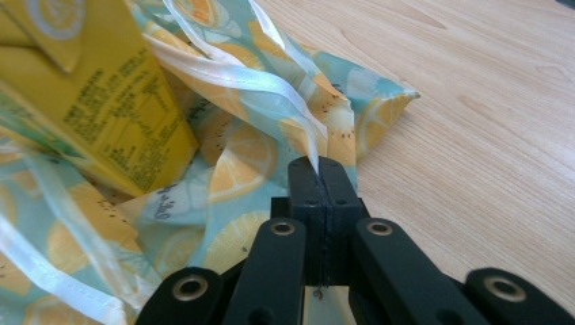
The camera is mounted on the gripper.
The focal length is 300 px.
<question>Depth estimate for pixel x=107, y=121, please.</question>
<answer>about 0.101 m</answer>
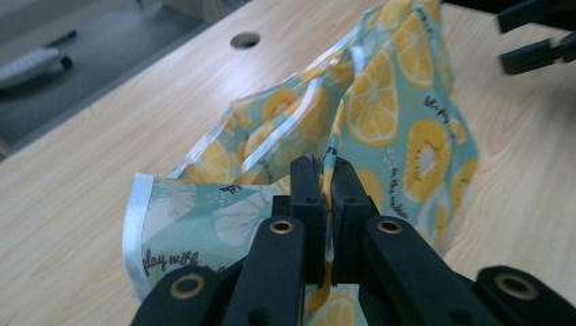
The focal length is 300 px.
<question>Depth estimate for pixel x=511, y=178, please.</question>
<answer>about 0.287 m</answer>
